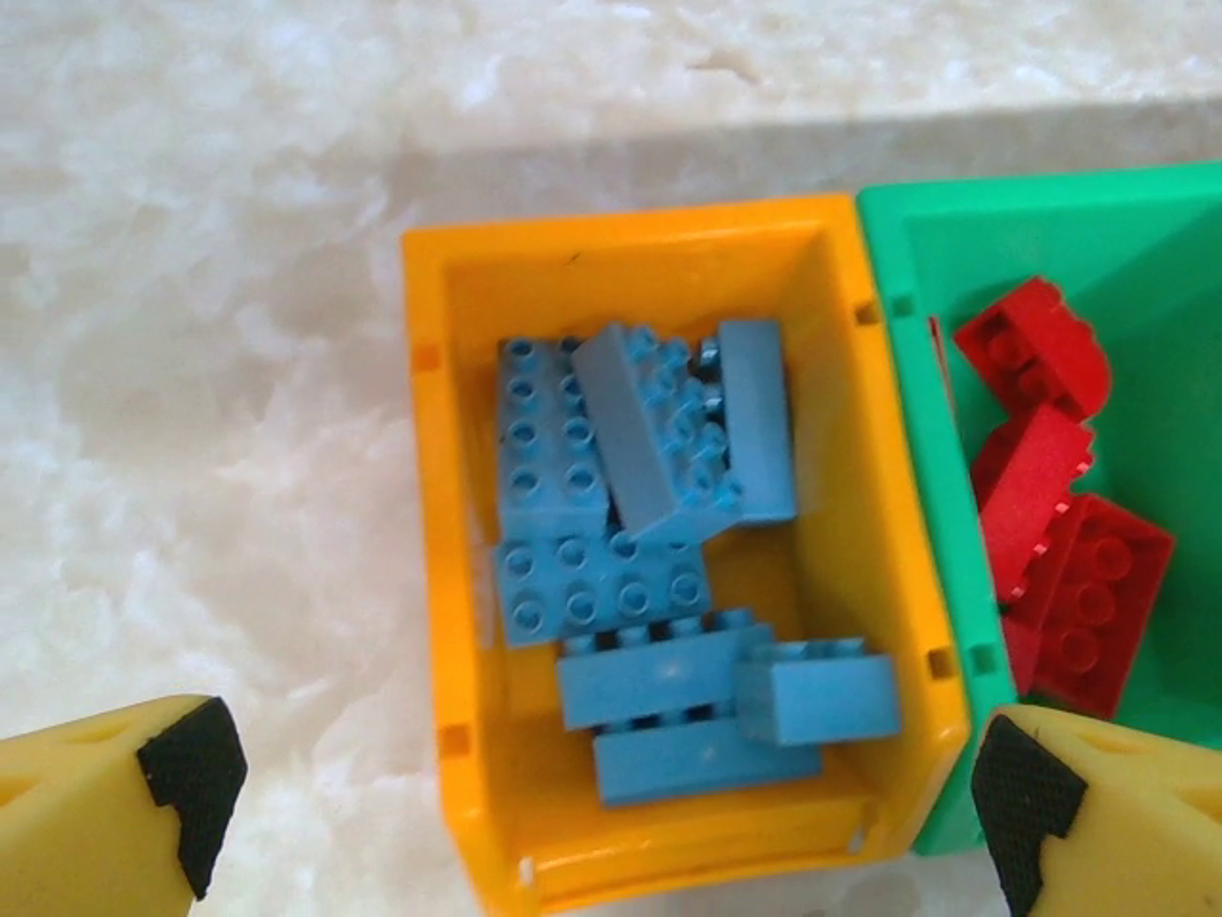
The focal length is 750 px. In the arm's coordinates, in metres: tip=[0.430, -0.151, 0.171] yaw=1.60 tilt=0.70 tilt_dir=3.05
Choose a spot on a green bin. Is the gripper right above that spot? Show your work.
Green bin: at (917, 383)
Going straight down, the gripper lands at: (557, 689)
Error right in the picture ≈ 0.086 m
Error up in the picture ≈ 0.077 m
Picture right, in the arm's axes = (cos(yaw), sin(yaw)) = (cos(1.60), sin(1.60)) = (-0.029, 1.000)
Picture up, in the arm's axes = (-sin(yaw), cos(yaw)) = (-1.000, -0.029)
Move = error right × picture right + error up × picture up = 0.086 × (-0.029, 1.000) + 0.077 × (-1.000, -0.029) = (-0.079, 0.084) m
Target = tip + move = (0.430, -0.151) + (-0.079, 0.084) = (0.351, -0.067) m
Length of the move = √((-0.079)² + 0.084²) = 0.115 m
Lined up (within 0.02 m)? 0.115 ≥ 0.02, so no
